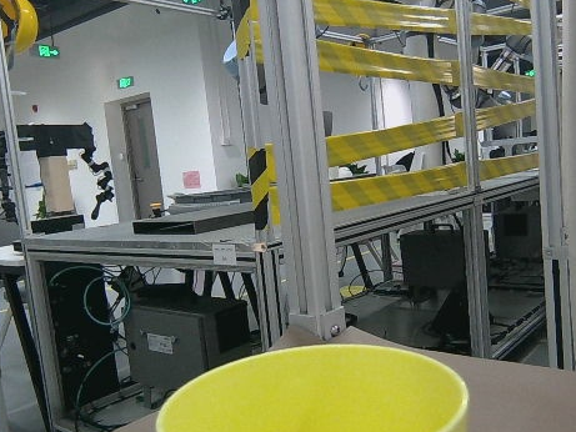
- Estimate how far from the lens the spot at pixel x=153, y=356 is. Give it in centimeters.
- I'd say 214.1 cm.
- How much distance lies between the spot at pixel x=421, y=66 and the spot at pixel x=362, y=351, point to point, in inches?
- Around 74.7 in, point to point.
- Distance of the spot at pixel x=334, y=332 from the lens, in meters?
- Roughly 0.457 m.
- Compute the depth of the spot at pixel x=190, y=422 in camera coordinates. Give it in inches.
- Looks like 6.1 in.
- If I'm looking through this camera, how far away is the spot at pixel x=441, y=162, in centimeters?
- About 216.9 cm from the camera.
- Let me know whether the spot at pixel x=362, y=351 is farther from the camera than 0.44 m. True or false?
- False
